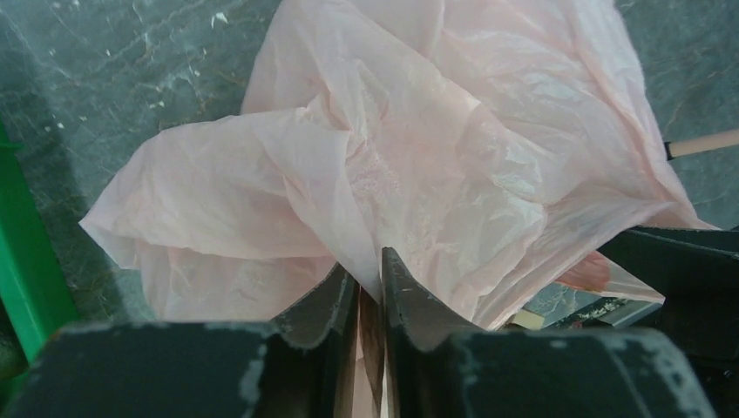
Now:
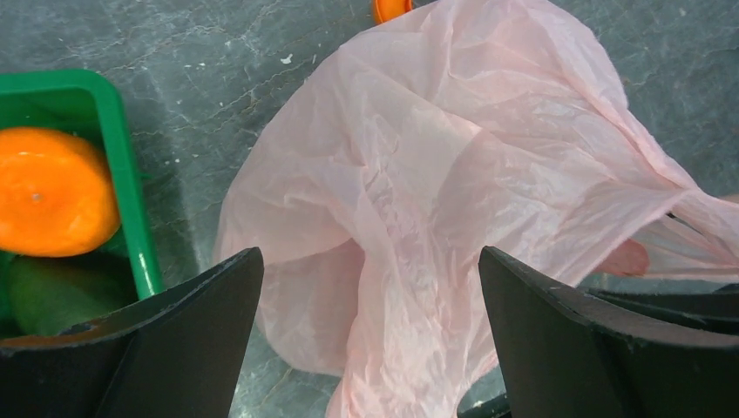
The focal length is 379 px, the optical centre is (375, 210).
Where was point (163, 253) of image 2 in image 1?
[58, 237]
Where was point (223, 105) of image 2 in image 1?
[111, 55]
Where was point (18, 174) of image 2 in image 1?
out of view
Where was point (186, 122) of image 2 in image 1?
[65, 77]
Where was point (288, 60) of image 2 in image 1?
out of view
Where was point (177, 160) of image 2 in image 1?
[60, 125]
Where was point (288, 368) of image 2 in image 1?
hidden
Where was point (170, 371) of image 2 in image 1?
on the gripper
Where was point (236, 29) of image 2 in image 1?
out of view
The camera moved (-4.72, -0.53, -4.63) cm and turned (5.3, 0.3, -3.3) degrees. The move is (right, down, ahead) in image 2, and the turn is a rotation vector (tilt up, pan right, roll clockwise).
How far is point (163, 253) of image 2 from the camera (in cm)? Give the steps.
Match in image 1: (58, 237)
Lens distortion: small
With the camera's turn undone = (58, 237) rotated by (-5.3, -0.3, 3.3) degrees = (50, 254)
Shift in x = 50 - 163 = -113 px
Pixels from centre = 50 - 375 = -325 px
Depth = (focal length × move right - pixels from centre × move ahead) / shift = (379 × (-4.72) - (-325) × (-4.63)) / (-113) = (-1788.88 - 1504.75) / (-113) = -3293.63 / (-113) = 29.1 cm
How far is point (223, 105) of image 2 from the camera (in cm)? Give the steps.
Match in image 1: (111, 55)
Lens distortion: small
With the camera's turn undone = (111, 55) rotated by (-5.3, -0.3, 3.3) degrees = (125, 80)
Shift in x = 125 - 223 = -98 px
Pixels from centre = 125 - 375 = -250 px
Depth = (focal length × move right - pixels from centre × move ahead) / shift = (379 × (-4.72) - (-250) × (-4.63)) / (-98) = (-1788.88 - 1157.5) / (-98) = -2946.38 / (-98) = 30.1 cm
